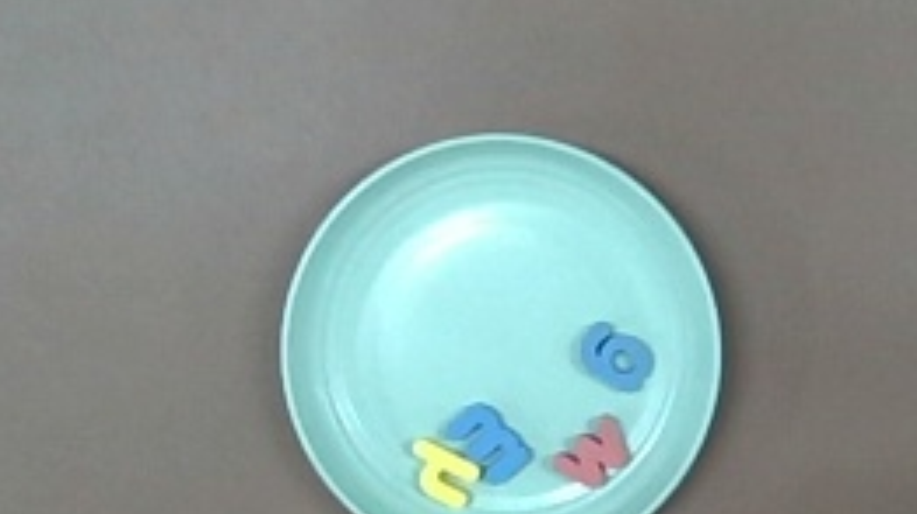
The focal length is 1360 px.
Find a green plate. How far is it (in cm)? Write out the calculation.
Position in the image: (460, 281)
Edges: (281, 353), (719, 353)
Size in the image = 719 - 281 = 438 px
Physical size ≈ 19.9 cm
Distance = focal length × physical size / size in the image = 1360 × 19.9 / 438 = 61.8 cm
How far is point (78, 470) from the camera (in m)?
0.647
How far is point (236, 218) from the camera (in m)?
0.634
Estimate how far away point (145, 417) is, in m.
0.644
